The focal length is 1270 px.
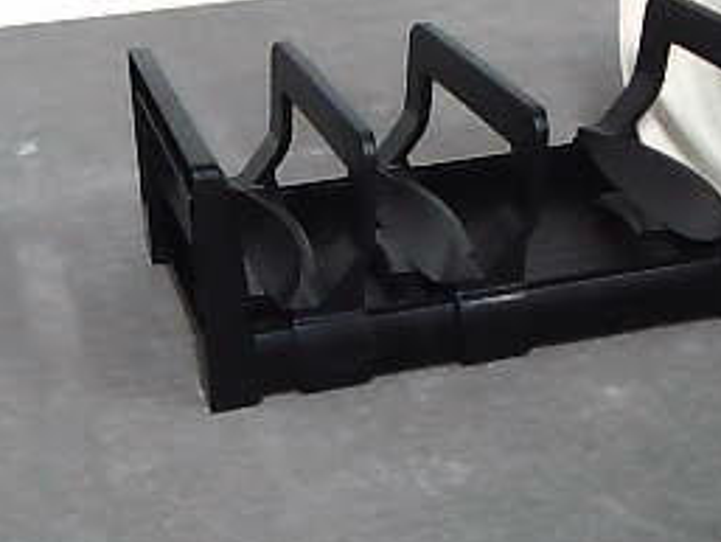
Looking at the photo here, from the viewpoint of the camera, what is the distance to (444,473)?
0.354 m

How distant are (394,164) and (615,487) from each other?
0.171 m

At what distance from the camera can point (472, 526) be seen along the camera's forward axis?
13.15 inches

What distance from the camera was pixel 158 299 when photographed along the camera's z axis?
0.444 metres

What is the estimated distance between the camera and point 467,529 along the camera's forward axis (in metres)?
0.333

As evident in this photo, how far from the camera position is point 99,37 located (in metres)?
0.711

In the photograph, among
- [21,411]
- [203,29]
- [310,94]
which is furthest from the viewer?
[203,29]

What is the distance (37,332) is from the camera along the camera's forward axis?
1.384ft

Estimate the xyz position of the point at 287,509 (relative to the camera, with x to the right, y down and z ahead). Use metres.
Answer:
(-0.019, 0.064, 0.339)

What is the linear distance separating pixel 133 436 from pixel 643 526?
0.145m

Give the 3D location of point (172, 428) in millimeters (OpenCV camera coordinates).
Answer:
(-56, 47, 373)

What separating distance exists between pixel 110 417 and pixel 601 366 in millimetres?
153

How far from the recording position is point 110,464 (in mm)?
357

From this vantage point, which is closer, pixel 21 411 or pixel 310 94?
pixel 21 411

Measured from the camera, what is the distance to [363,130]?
1.262ft

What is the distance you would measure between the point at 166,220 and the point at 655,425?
0.177 m

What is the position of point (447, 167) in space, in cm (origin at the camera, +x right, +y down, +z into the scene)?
(3.2, -3.9, 49.1)

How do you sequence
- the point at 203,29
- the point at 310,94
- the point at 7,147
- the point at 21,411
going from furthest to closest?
the point at 203,29, the point at 7,147, the point at 310,94, the point at 21,411

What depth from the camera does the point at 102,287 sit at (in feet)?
1.478

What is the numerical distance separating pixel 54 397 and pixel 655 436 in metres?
0.179

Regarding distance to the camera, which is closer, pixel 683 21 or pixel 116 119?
pixel 683 21

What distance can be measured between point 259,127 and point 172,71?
0.093m

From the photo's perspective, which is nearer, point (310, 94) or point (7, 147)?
point (310, 94)
